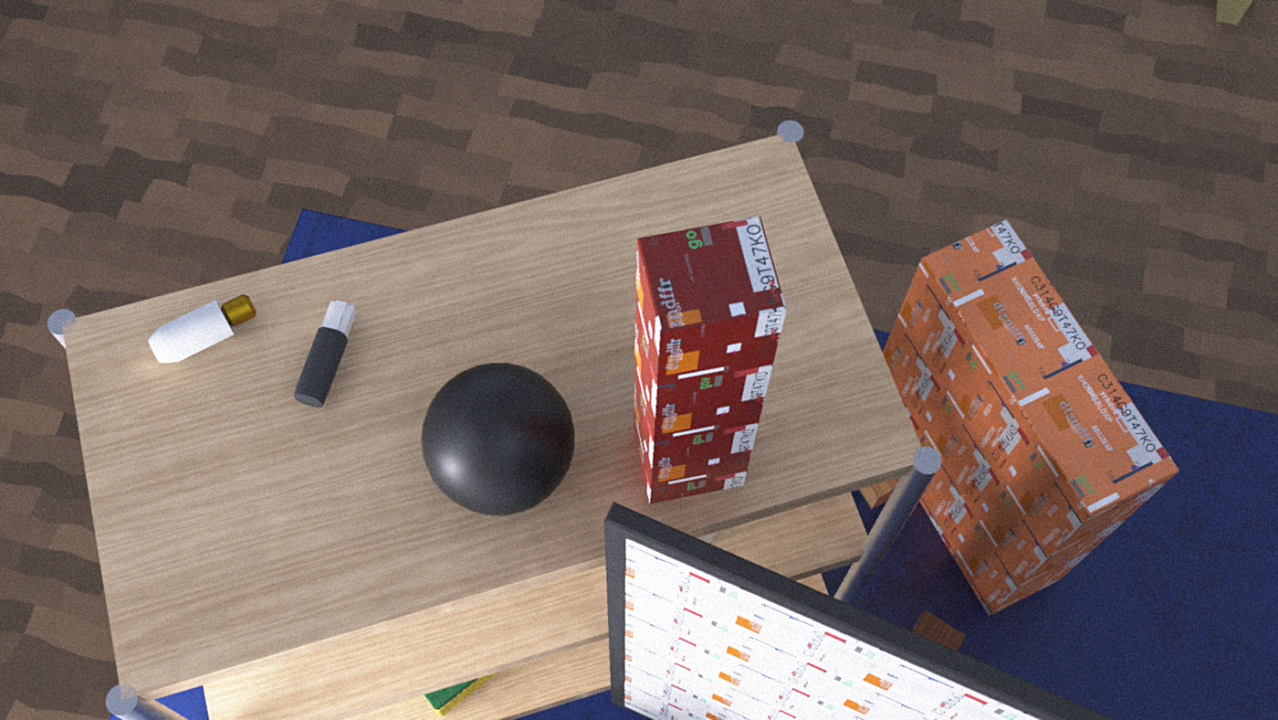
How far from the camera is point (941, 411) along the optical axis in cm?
86.1

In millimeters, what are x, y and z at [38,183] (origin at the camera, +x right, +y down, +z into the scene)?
(-892, -263, 2083)

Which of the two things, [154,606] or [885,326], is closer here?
[154,606]

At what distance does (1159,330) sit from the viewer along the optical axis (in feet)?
6.576

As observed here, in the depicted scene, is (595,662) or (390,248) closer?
(390,248)

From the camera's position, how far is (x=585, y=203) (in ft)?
2.290

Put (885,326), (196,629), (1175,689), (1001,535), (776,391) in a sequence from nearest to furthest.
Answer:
(196,629), (776,391), (1001,535), (1175,689), (885,326)

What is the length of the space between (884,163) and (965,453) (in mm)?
1318

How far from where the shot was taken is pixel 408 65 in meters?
2.175

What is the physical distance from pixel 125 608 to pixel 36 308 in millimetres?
1536

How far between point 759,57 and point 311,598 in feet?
5.601

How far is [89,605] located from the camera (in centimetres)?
182.8

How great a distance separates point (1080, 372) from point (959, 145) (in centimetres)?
142.3

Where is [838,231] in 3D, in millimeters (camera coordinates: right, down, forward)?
(294, -189, 2064)

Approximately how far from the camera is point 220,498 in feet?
2.080

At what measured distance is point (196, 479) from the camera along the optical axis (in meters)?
0.638

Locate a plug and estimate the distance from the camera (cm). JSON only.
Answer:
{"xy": [325, 354], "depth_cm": 64.8}

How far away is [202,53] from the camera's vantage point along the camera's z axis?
85.80 inches
